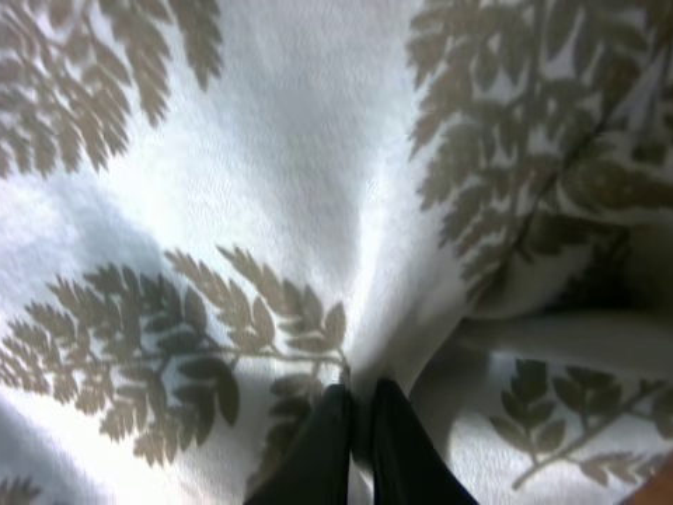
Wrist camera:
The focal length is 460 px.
Can you measure the point at [222, 194] to the point at [347, 257]?
a) 3.6cm
b) 6.0cm
a)

What depth does the camera see the point at [201, 236] at?
a) 12.1cm
b) 1.9cm
c) 6.5cm
d) 3.5cm
a)

What's the length of the vector from the point at [293, 124] to the point at [201, 236]?
a) 3.8cm
b) 7.8cm
a)

